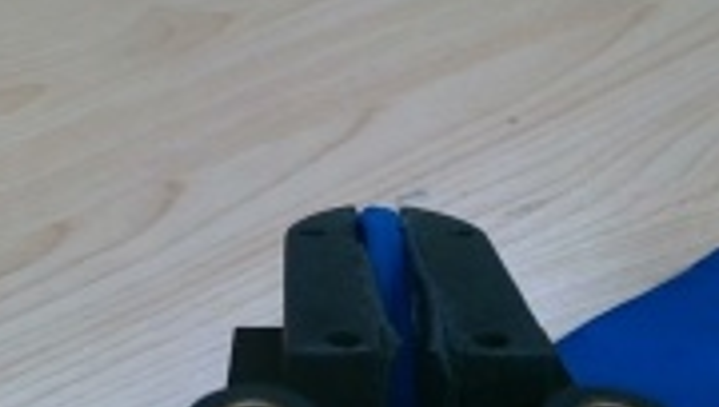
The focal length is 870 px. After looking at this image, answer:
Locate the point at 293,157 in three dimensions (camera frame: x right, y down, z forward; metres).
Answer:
(-0.020, -0.013, 0.254)

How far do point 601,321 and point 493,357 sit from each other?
0.144 metres

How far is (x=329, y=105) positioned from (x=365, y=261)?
0.175 metres

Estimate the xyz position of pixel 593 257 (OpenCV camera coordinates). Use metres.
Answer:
(0.062, 0.015, 0.238)

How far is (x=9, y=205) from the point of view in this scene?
9.26 inches

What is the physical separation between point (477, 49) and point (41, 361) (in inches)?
6.64

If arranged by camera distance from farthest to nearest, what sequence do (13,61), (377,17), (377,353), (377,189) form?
(377,17)
(13,61)
(377,189)
(377,353)

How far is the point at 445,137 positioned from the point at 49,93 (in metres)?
0.123

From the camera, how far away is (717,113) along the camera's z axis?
0.277 metres

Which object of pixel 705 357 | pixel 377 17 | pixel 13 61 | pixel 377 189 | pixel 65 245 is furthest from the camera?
pixel 377 17

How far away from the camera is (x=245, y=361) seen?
89 millimetres

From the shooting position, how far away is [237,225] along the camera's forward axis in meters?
0.236

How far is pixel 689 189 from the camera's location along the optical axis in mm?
256

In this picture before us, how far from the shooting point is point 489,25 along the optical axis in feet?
0.980

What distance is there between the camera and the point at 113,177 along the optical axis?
24.4 centimetres

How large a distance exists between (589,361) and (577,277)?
0.107ft

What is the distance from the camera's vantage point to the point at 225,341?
212 millimetres

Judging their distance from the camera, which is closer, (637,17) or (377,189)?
(377,189)

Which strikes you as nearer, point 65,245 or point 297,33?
point 65,245

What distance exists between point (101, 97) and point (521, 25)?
14.1cm

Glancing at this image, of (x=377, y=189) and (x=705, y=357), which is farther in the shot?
(x=377, y=189)

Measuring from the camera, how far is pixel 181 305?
0.218 m

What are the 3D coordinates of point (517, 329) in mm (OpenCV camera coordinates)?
(15, 12, 84)
